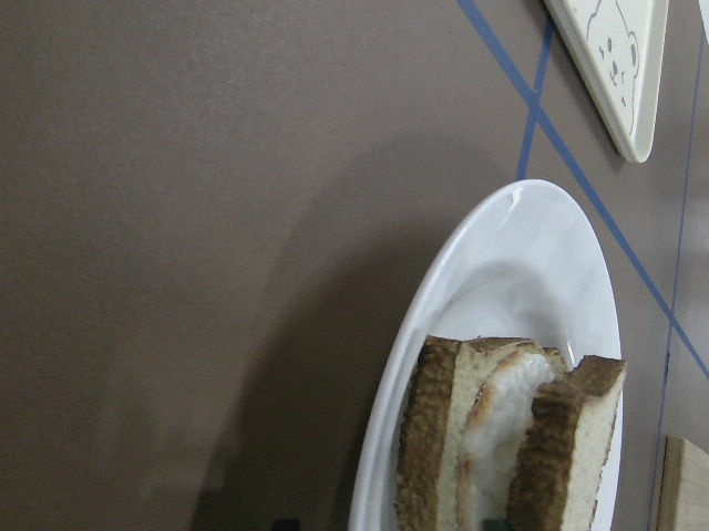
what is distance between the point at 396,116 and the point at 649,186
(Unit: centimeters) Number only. 37.8
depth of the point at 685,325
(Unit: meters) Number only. 0.615
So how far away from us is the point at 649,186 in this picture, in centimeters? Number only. 47.2
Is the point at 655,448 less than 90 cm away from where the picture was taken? yes
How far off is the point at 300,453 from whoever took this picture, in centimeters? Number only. 16.2
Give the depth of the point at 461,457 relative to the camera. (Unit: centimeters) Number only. 17.0
